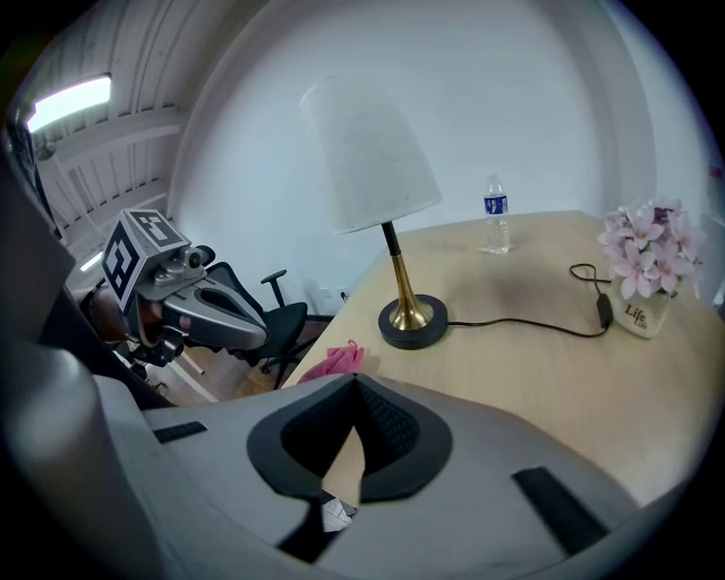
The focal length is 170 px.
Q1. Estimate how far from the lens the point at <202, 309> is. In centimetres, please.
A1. Estimated at 12.6 cm.

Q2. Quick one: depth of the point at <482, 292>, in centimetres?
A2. The camera is 31.6 cm from the point at <482, 292>.

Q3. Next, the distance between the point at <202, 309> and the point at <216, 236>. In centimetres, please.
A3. 251.2 cm or so.

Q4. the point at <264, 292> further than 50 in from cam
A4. yes

